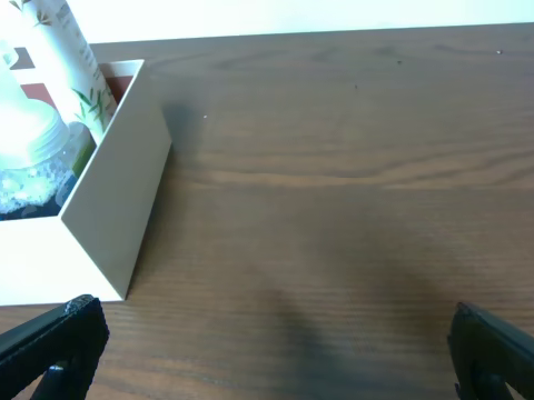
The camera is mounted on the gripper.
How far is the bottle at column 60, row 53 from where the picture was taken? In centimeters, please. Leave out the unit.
26.5
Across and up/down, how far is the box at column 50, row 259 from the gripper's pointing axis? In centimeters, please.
left: 13.4 / down: 5.3
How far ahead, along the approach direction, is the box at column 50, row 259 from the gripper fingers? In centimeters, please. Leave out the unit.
10.9
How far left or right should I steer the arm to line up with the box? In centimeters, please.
left: 13.4
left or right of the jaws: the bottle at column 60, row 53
left
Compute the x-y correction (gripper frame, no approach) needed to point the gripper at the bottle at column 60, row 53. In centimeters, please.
left: 15.8 / up: 5.9
